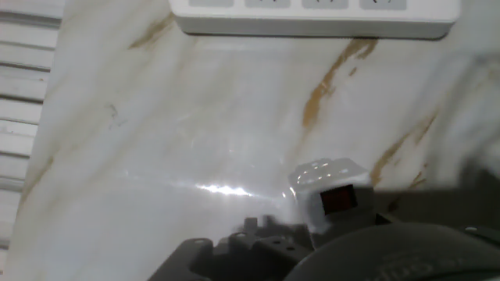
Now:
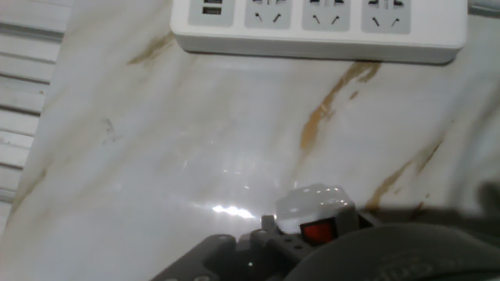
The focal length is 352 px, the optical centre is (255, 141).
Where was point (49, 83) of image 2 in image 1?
[49, 71]
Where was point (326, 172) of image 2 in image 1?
[329, 147]
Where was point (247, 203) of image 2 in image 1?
[251, 182]
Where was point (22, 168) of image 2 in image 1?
[28, 157]
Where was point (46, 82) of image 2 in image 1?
[46, 69]
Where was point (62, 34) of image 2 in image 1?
[60, 20]
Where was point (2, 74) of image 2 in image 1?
[1, 63]
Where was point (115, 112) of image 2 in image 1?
[118, 96]
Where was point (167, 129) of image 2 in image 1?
[171, 112]
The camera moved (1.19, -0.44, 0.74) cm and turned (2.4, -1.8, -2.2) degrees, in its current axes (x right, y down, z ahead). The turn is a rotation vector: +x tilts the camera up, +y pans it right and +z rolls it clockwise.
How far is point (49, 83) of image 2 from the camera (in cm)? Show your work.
Same point in image 1: (49, 71)
Lens distortion: small
Without the rotation = (49, 71) rotated by (-2.4, 1.8, 2.2) degrees = (68, 80)
Parallax in x = 68 - 49 = 19 px
Pixels from centre = 68 - 255 = -187 px
Depth = (focal length × move right - pixels from centre × move ahead) / parallax = (352 × 1.19 - (-187) × 0.74) / 19 = (418.88 - (-138.38)) / 19 = 557.26 / 19 = 29.3 cm
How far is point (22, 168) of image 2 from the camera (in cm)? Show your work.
Same point in image 1: (28, 157)
Lens distortion: small
Without the rotation = (28, 157) rotated by (-2.4, 1.8, 2.2) degrees = (42, 163)
Parallax in x = 42 - 22 = 20 px
Pixels from centre = 42 - 255 = -213 px
Depth = (focal length × move right - pixels from centre × move ahead) / parallax = (352 × 1.19 - (-213) × 0.74) / 20 = (418.88 - (-157.62)) / 20 = 576.5 / 20 = 28.8 cm
